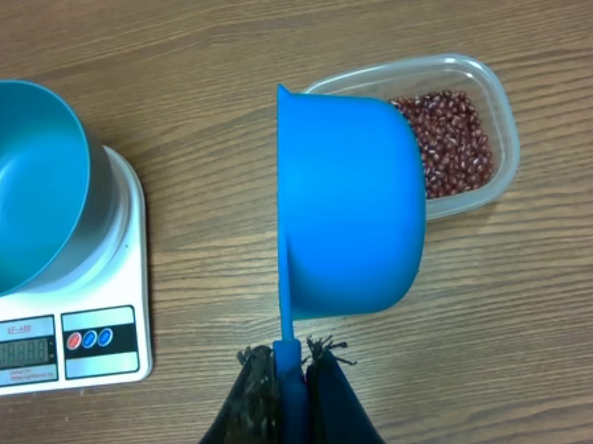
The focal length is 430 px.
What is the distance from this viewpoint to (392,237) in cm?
10.3

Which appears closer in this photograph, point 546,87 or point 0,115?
point 0,115

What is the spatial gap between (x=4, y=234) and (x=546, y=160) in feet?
1.535

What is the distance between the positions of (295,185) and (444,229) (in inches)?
11.17

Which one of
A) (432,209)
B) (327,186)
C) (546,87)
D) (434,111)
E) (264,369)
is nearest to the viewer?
(264,369)

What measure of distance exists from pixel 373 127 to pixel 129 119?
373mm

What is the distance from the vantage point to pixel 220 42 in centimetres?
42.6

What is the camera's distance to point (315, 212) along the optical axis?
0.099 meters

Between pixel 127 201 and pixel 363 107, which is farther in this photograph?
pixel 127 201

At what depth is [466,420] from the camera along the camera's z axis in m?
0.323

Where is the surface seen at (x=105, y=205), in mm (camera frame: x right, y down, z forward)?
(-143, -13, 323)

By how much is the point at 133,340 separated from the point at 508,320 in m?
0.303

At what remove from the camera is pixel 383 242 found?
10.2 cm

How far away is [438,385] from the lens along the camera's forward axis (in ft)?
1.087

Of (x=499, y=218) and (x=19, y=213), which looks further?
(x=19, y=213)

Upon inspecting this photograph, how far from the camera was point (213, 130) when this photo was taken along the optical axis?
407 mm

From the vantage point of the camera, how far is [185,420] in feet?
1.169

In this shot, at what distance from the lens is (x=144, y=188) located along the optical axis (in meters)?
0.406

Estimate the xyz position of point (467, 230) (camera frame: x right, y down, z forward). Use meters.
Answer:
(0.141, 0.007, 0.351)

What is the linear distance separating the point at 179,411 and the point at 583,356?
1.051 feet

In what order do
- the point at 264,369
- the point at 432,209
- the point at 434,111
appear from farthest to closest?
1. the point at 434,111
2. the point at 432,209
3. the point at 264,369

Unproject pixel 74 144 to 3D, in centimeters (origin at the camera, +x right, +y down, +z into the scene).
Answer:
(-18.9, -6.6, 36.8)

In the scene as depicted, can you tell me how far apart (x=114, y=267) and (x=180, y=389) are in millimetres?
117
